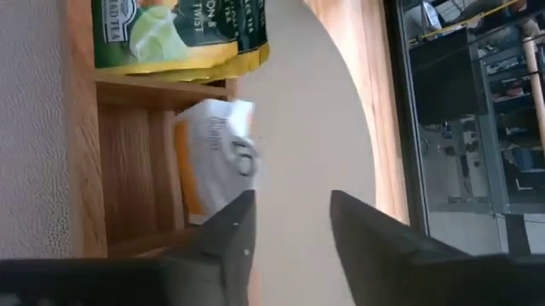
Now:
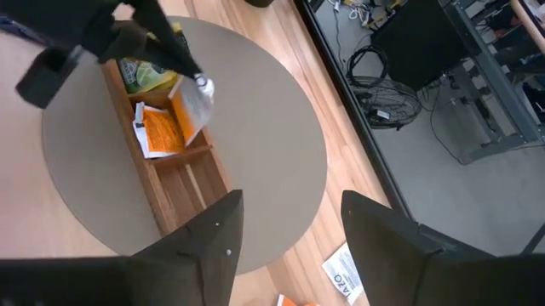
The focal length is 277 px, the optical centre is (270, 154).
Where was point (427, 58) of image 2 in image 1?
[437, 100]
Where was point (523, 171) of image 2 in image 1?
[471, 231]
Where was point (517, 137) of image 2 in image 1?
[486, 204]
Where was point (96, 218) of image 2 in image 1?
out of view
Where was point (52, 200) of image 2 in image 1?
out of view
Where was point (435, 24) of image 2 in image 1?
[458, 70]
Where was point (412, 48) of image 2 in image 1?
[427, 85]
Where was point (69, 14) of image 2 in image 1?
out of view
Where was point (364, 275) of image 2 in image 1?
on the gripper
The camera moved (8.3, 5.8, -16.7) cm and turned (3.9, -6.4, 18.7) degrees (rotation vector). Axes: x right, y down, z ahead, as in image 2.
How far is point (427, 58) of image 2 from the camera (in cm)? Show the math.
Match in image 1: (437, 100)
Lens distortion: small
Without the rotation = (437, 100) rotated by (-3.9, 6.4, -18.7) degrees = (453, 57)
Shift in x = 453 - 427 = 26 px
Pixels from centre = 453 - 270 = 183 px
Depth = (focal length * move right - pixels from centre * move ahead) / shift = (277 * 8.3 - 183 * (-16.7)) / 26 = (2299.1 - (-3056.1)) / 26 = 5355.2 / 26 = 206.0 cm
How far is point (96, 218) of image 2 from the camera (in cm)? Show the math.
Match in image 1: out of view, so can't triangulate
Depth by eye ~ 27.7 cm
